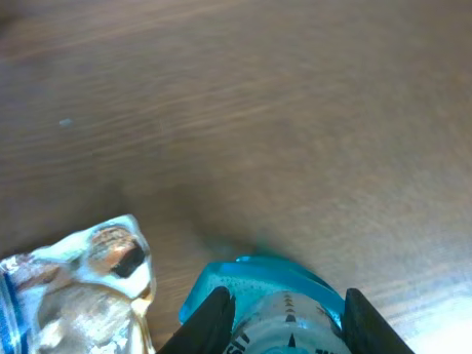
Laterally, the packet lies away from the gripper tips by 14.6 cm to the left.
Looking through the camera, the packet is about 20.8 cm away.
